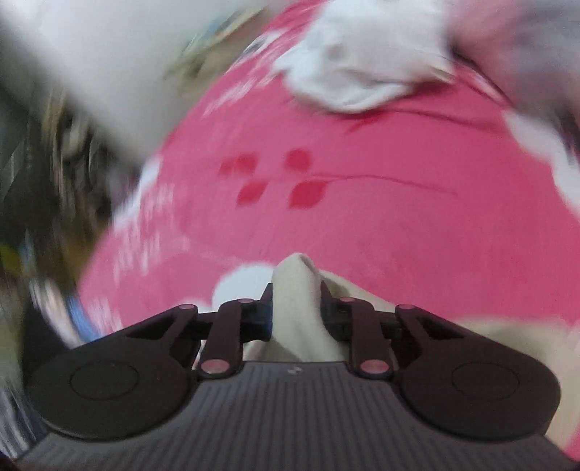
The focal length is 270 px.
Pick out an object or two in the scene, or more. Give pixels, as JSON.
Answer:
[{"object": "beige garment", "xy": [297, 275]}]

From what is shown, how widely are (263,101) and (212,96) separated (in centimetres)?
23.5

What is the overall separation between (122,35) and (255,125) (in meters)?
1.450

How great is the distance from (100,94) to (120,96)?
0.136 meters

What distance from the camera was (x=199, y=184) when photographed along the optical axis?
0.438 meters

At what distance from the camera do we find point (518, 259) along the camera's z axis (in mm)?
172

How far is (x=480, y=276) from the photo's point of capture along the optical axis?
0.186m

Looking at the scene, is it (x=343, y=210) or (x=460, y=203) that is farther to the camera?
(x=343, y=210)

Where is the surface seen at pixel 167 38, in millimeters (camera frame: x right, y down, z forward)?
(-795, -1172, 1266)

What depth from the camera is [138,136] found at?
1.387m

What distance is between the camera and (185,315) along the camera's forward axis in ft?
0.262

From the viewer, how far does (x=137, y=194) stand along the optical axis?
536mm

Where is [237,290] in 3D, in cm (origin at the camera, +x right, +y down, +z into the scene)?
(-6.4, 7.5, 29.5)

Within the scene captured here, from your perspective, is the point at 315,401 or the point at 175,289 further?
the point at 175,289

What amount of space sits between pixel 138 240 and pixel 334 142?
37.4 centimetres

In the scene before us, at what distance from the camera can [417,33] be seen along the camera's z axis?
0.868 ft

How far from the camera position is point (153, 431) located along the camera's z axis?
0.033 m

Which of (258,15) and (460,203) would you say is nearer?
(460,203)
